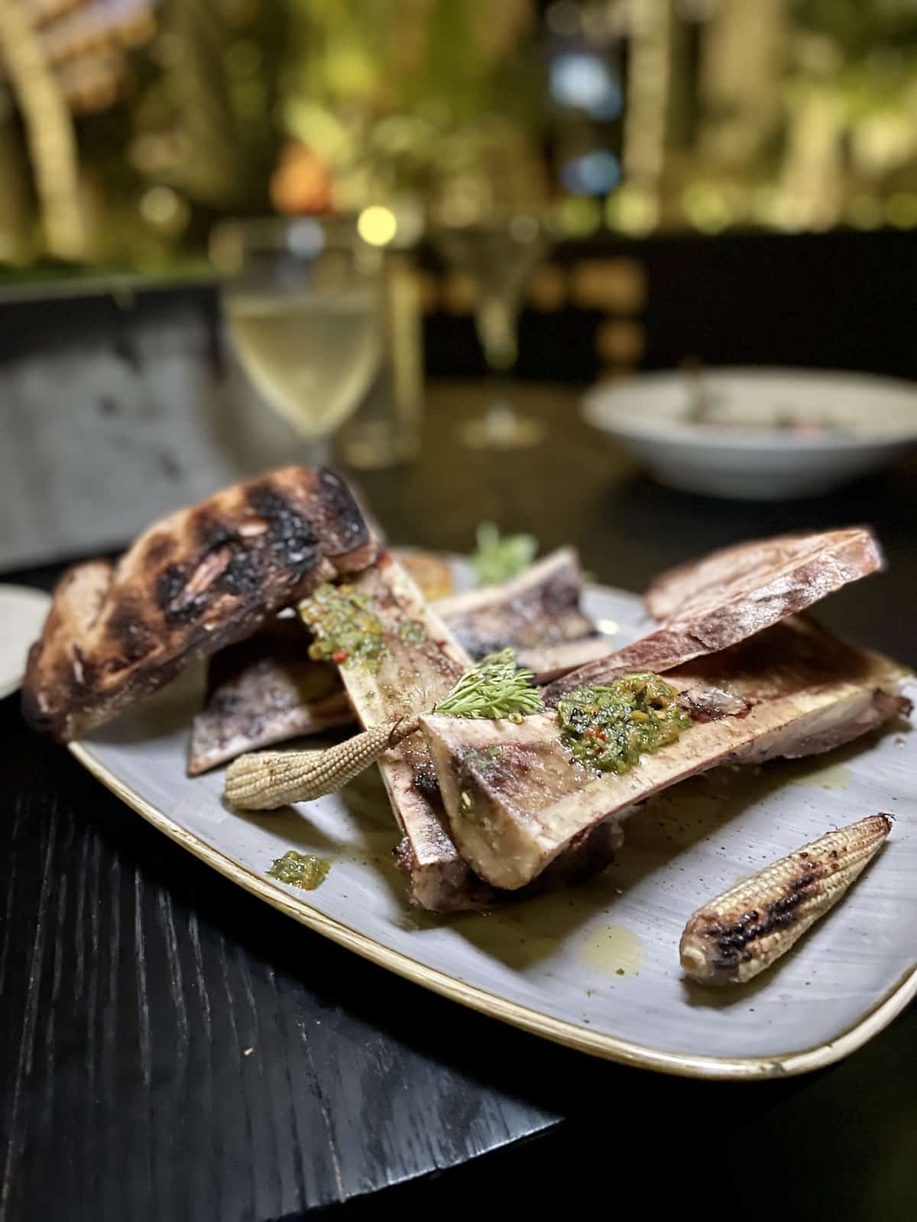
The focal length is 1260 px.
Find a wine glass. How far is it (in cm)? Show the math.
Location: (305, 318)
Edge pixels: (278, 220), (327, 460)
Size in the image = √((327 - 278)² + (460 - 220)²) = 245 px
Physical size ≈ 13.2 cm
Distance from the camera = focal length · physical size / size in the image = 1260 · 13.2 / 245 = 67.9 cm
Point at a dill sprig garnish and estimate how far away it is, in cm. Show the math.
Location: (493, 690)
Edge pixels: (435, 706), (536, 688)
Size in the image = √((536 - 435)² + (706 - 688)²) = 103 px
Physical size ≈ 3.0 cm
Distance from the camera = focal length · physical size / size in the image = 1260 · 3.0 / 103 = 36.7 cm
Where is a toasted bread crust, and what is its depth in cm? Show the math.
Location: (186, 594)
Edge pixels: (22, 699), (348, 492)
Size in the image = √((348 - 22)² + (699 - 492)²) = 386 px
Physical size ≈ 13.3 cm
Distance from the camera = focal length · physical size / size in the image = 1260 · 13.3 / 386 = 43.4 cm
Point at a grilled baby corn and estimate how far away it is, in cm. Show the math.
Location: (776, 904)
Edge pixels: (688, 973), (890, 819)
Size in the image = √((890 - 688)² + (973 - 819)²) = 254 px
Physical size ≈ 6.7 cm
Distance from the camera = focal length · physical size / size in the image = 1260 · 6.7 / 254 = 33.2 cm
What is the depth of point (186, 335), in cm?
66.0
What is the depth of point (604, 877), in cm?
36.2
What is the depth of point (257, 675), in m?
0.440
